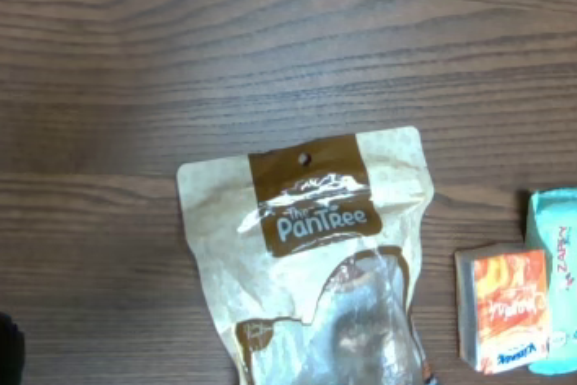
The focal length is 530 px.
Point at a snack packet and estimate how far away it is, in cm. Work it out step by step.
Location: (300, 212)
Edges: (210, 314), (413, 289)
Size in the image = √((413 - 210)² + (314 - 289)²) = 205 px
Physical size ≈ 12.7 cm
Depth = focal length × physical size / size in the image = 530 × 12.7 / 205 = 32.8 cm
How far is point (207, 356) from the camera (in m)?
0.324
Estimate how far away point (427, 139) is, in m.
0.345
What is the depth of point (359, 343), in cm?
32.1
